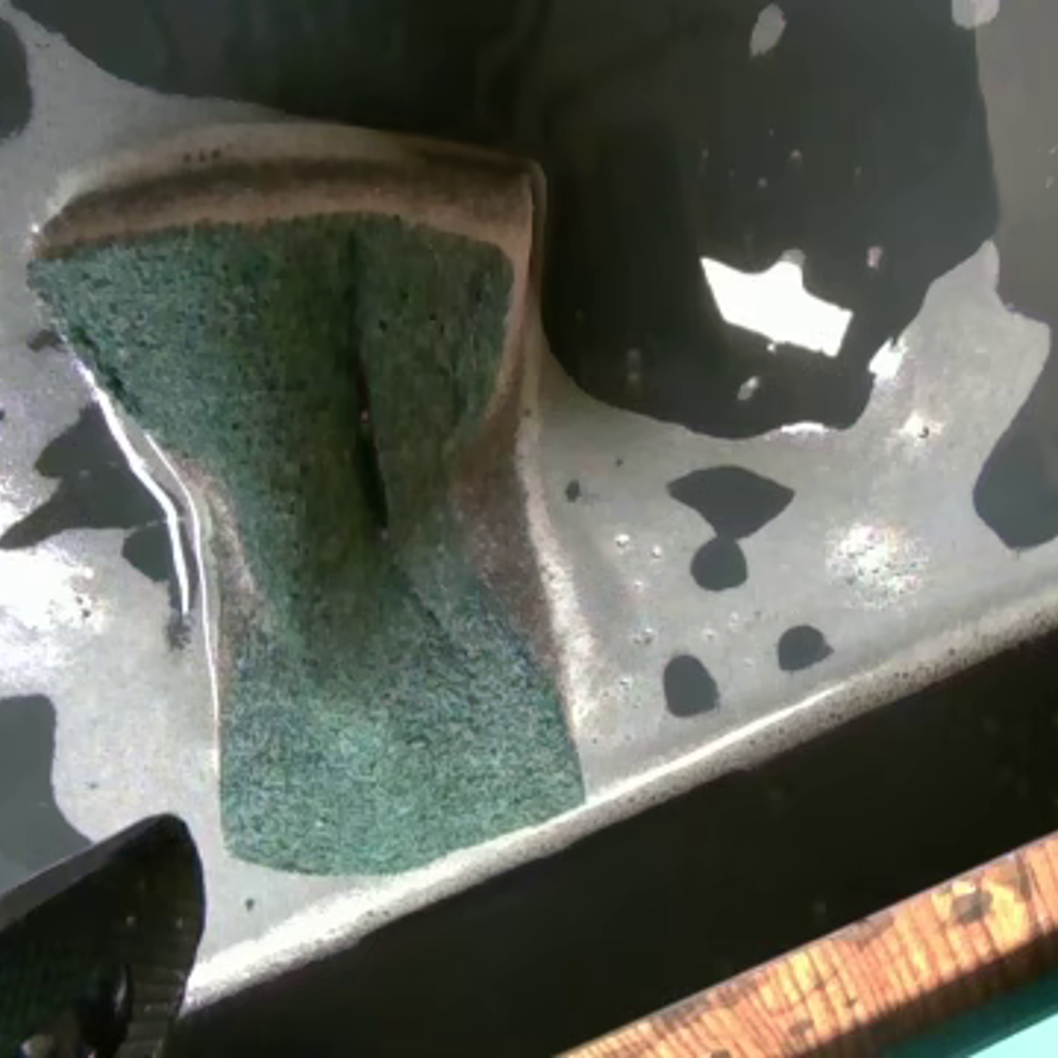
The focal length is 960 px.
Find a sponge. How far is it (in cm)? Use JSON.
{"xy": [280, 274], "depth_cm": 9.2}
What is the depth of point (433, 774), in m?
0.130
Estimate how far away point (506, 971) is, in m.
0.167
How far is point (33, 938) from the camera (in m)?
0.070
